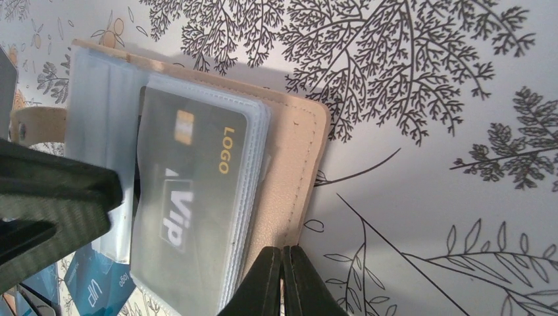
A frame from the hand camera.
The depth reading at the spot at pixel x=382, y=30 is 75 mm.
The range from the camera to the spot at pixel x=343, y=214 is 86 mm.
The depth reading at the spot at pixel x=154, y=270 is 119 mm.
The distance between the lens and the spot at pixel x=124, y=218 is 127 mm.
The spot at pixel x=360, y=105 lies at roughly 80 mm from the camera.
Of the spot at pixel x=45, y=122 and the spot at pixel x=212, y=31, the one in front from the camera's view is the spot at pixel x=212, y=31.
